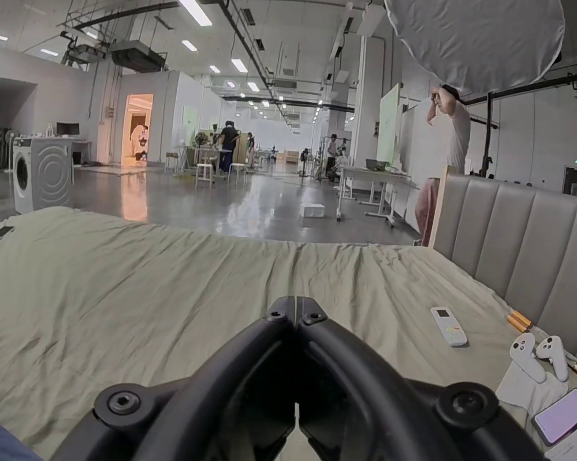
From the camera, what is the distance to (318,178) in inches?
274.71

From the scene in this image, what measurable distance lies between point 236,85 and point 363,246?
797.9cm

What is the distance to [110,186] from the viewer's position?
12.913 ft

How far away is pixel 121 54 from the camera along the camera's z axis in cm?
454.1

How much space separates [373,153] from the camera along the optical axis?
552.6 cm

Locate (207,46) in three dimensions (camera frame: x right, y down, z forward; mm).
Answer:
(-2595, -5584, 6023)

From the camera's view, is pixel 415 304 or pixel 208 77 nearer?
pixel 415 304

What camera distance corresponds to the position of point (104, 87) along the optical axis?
5.16 meters

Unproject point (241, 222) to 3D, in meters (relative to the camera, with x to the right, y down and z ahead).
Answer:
(-0.559, -0.093, 2.941)

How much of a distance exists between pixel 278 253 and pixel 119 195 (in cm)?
379.7

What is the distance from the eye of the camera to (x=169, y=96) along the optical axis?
5.97 m

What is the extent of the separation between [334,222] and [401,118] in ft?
6.96

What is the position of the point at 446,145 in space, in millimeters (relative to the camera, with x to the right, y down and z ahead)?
(1666, -846, 2169)

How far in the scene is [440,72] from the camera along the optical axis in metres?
0.89

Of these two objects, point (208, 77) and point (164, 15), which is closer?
point (164, 15)

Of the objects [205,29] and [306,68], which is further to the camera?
[306,68]

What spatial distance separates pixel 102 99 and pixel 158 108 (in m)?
1.84

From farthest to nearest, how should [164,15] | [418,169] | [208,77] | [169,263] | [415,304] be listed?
[208,77] > [164,15] > [418,169] > [169,263] > [415,304]

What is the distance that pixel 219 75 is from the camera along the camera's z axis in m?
6.95

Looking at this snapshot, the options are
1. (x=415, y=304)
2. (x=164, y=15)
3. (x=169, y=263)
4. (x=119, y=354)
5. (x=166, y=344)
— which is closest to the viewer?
(x=119, y=354)

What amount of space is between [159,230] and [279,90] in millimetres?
7583

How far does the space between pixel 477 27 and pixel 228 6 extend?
5.46 metres

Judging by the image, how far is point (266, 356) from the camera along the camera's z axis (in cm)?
6.8
